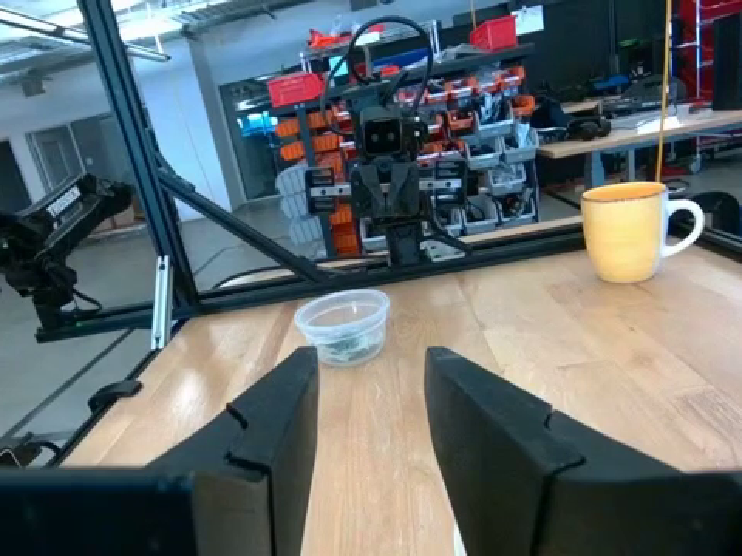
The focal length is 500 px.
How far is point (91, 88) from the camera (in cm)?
505.9
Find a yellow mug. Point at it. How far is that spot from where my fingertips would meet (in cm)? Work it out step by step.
Where the fingertips would meet: pixel (370, 366), depth ≈ 10.9 cm
Yellow mug: pixel (629, 209), depth ≈ 52.8 cm
Forward = object depth - fingertip depth = 52.8 - 10.9 = 41.9 cm
Right of the fingertips ≈ 31.7 cm
Down from the fingertips ≈ -9.5 cm
Straight-line distance = √(forward² + right² + down²) = √(41.9² + 31.7² + (-9.5)²) = 53.4 cm
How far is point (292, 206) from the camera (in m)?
2.692
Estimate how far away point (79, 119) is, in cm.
511.6
